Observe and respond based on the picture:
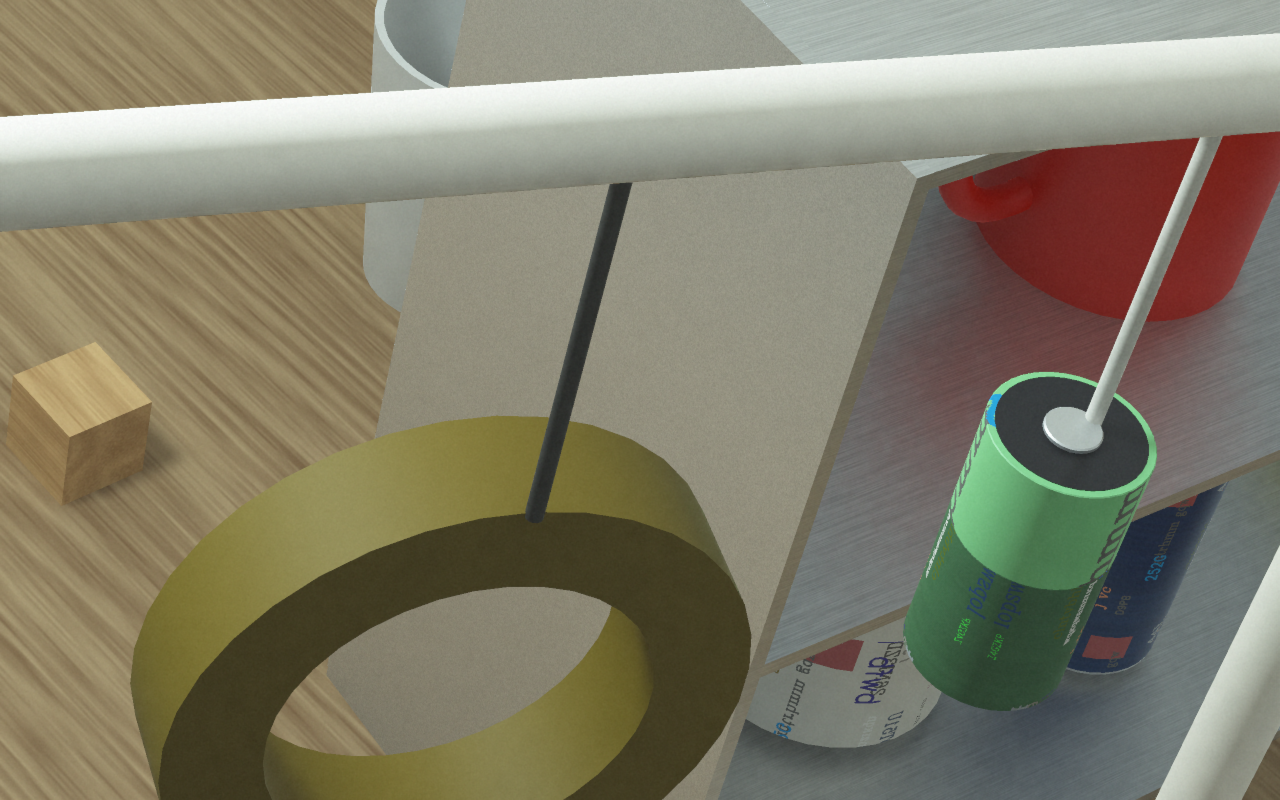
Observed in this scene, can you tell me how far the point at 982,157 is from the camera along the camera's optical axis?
2.381ft

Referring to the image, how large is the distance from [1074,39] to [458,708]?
30.0 cm

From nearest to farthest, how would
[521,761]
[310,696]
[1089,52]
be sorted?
[1089,52] → [521,761] → [310,696]

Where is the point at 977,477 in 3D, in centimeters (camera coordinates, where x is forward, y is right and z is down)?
(61.6, 6.3, 1.4)

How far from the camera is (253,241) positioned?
3.789ft

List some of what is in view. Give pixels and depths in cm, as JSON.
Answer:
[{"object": "battery", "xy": [1027, 541], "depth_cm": 61.3}, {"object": "block", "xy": [78, 423], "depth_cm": 103.2}]

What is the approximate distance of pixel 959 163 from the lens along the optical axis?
0.722m

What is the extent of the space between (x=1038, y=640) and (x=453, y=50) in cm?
54.9

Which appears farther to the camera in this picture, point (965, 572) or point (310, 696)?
point (310, 696)

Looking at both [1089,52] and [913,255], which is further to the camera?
[913,255]

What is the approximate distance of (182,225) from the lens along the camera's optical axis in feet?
3.784

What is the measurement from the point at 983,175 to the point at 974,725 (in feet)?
0.621

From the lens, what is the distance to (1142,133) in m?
0.552

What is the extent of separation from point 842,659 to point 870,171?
300 millimetres

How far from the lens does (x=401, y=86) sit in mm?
1073

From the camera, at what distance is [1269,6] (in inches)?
31.10

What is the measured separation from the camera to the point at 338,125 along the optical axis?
1.626 feet

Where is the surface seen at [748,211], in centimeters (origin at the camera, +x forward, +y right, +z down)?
(76.9, 2.5, -4.4)
